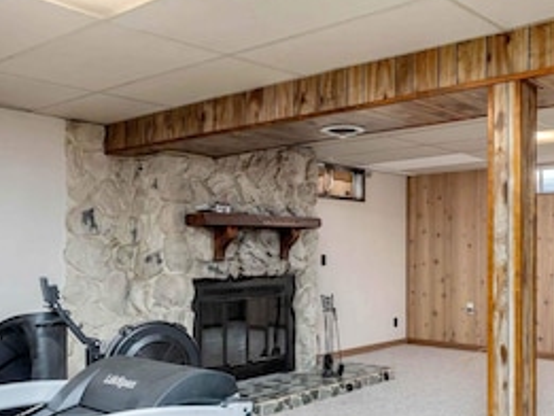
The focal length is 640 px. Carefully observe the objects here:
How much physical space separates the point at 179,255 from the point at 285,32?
2762mm

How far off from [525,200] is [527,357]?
2.25ft

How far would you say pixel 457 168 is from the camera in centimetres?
705

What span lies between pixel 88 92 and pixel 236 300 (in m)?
2.28

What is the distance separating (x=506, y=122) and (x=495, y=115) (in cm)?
6

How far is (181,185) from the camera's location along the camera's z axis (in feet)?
17.3

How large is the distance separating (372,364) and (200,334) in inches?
75.3

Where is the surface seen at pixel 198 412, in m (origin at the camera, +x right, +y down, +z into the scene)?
(-0.29, 0.81, 2.54)

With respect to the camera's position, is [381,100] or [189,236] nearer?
[381,100]

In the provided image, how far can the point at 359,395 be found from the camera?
16.7 ft

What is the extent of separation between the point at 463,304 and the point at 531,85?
4820 millimetres

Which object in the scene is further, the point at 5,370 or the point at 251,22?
the point at 5,370

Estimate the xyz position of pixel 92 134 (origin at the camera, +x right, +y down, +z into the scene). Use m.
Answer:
(-1.28, -0.51, 4.94)

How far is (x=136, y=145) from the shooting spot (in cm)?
469

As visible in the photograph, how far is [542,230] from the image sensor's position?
6.47 meters

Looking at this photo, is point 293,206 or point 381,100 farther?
point 293,206

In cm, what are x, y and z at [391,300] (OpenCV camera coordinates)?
(140, 111, 747)

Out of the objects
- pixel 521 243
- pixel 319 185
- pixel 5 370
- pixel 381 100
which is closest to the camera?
pixel 521 243

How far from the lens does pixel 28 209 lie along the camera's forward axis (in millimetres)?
4644

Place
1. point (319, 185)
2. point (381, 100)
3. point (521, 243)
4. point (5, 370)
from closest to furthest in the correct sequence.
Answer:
point (521, 243) → point (381, 100) → point (5, 370) → point (319, 185)

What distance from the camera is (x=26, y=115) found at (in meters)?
4.66

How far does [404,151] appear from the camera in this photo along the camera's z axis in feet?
19.4

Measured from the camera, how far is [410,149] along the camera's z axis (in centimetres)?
578
